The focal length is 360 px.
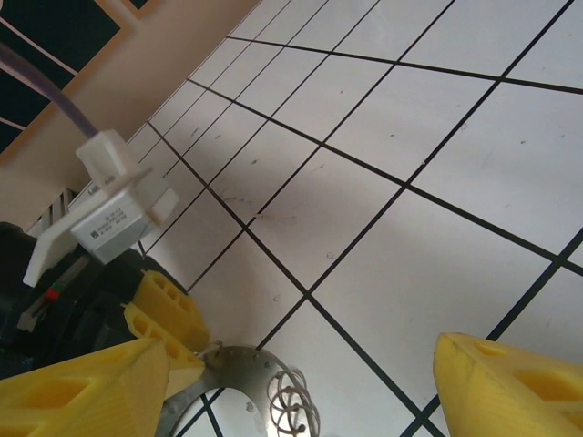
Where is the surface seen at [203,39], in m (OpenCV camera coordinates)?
(-0.163, -0.339, 0.663)

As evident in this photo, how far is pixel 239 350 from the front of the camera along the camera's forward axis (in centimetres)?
24.8

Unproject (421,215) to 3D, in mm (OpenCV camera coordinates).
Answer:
(82, -4, 227)

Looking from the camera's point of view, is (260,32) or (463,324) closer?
(463,324)

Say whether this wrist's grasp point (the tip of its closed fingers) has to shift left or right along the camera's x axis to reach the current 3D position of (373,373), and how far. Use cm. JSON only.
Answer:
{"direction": "right", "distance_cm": 4.2}

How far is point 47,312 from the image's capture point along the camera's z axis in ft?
0.557

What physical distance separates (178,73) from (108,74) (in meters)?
0.117

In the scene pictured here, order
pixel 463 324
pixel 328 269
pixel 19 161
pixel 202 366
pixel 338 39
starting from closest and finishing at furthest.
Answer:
pixel 463 324
pixel 202 366
pixel 328 269
pixel 338 39
pixel 19 161

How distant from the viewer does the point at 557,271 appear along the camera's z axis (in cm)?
16.9

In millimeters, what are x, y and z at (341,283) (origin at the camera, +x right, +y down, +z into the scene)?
(32, 40, 233)

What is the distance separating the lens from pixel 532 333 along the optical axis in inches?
6.39

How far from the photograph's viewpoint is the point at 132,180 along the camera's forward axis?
6.48 inches

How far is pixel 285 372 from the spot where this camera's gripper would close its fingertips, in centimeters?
14.0

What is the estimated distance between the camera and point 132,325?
7.40 inches

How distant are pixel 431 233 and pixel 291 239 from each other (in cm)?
10.5

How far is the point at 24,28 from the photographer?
21.38 inches

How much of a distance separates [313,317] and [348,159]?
130 millimetres

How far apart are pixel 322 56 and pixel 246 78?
12.4cm

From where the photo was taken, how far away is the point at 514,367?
0.070 meters

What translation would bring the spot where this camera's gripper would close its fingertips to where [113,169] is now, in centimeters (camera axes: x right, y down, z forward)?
(-8.4, -5.9, 7.1)

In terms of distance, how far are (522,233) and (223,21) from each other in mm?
659

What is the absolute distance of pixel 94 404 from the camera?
0.205ft

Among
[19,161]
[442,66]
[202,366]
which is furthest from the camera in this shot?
[19,161]

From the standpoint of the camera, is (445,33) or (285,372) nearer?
(285,372)

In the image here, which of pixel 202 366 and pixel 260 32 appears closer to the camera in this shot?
pixel 202 366

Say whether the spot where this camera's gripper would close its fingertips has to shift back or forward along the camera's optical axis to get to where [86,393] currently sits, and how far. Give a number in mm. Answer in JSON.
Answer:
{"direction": "back", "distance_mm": 29}

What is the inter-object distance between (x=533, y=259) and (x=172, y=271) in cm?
28.7
